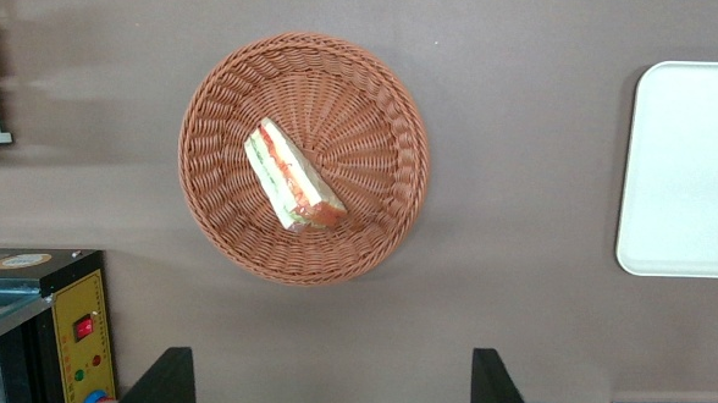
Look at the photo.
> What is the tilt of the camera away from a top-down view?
11°.
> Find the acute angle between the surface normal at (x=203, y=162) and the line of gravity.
59°.
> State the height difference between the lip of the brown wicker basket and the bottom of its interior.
4.2 cm.
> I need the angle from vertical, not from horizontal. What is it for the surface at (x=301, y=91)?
85°.
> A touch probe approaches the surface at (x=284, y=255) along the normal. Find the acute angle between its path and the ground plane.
38°.
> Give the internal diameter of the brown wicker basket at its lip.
27.6 cm.
